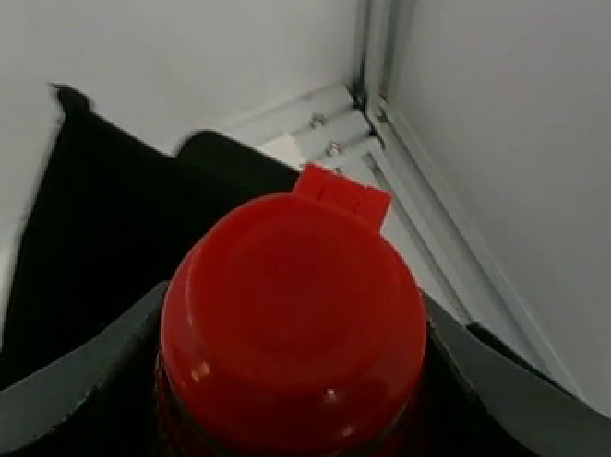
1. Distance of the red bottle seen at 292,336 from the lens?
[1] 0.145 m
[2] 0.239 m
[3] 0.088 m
3
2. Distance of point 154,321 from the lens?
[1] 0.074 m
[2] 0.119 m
2
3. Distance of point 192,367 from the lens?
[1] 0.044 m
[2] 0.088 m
2
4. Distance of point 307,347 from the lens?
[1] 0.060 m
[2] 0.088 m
2
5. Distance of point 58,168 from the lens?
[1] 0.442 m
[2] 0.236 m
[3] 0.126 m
2
